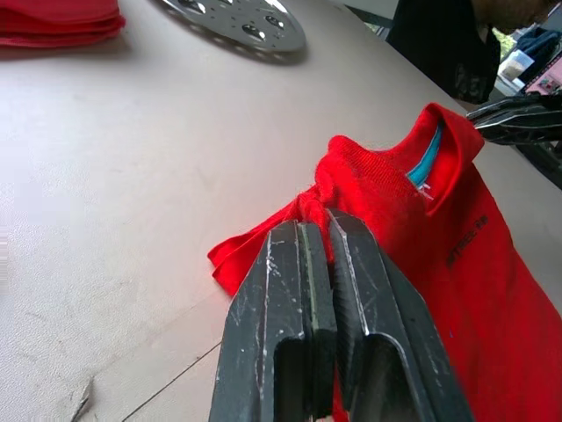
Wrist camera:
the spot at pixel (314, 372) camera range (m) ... 0.061
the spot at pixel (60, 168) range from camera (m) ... 0.167
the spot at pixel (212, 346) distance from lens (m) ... 0.145
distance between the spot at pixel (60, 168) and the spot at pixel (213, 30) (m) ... 0.212
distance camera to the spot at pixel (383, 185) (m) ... 0.124
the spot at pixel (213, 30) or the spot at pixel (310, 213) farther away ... spot at pixel (213, 30)
